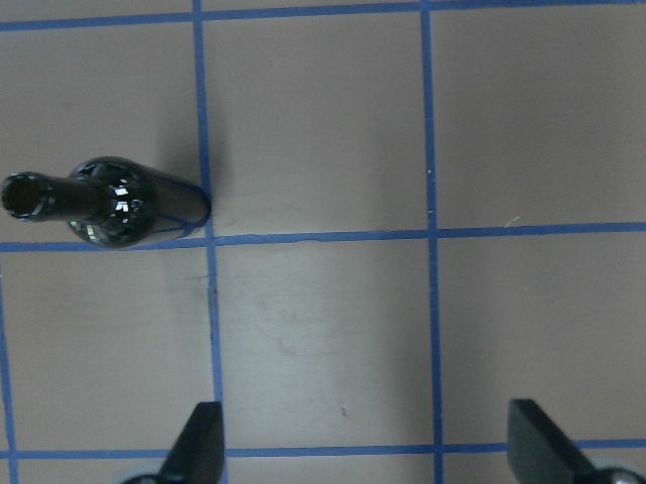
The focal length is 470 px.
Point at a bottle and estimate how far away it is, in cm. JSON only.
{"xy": [117, 204], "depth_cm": 33.5}
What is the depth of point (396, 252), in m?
0.50
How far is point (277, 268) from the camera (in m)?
0.51
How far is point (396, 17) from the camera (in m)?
0.49
